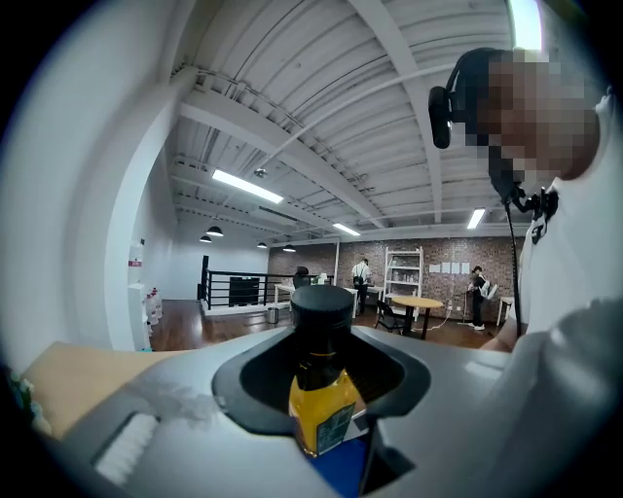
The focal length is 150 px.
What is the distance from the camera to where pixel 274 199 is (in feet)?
8.000

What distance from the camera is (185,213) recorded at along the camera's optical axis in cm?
449.4

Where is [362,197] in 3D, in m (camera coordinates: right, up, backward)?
(1.061, 1.199, -3.075)

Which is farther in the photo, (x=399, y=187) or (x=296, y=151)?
(x=399, y=187)

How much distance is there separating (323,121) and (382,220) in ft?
10.318

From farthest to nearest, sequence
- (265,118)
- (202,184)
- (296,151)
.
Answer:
(202,184) → (296,151) → (265,118)

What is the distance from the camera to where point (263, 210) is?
147.48 inches

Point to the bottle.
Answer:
(322, 409)

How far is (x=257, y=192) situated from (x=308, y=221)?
232.0cm

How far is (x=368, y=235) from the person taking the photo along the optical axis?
498.9 cm

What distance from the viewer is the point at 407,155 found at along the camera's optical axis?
1.748 m

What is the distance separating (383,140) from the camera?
160.3 cm

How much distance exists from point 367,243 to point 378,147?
11.816ft

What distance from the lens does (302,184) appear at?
2.920m

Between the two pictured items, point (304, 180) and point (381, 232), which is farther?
point (381, 232)

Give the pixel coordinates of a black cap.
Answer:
[322,310]

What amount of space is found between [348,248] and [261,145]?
15.017 feet

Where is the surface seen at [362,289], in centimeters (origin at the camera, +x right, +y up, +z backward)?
(137.7, -109.4, -406.3)

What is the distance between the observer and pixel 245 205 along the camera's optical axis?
4148mm
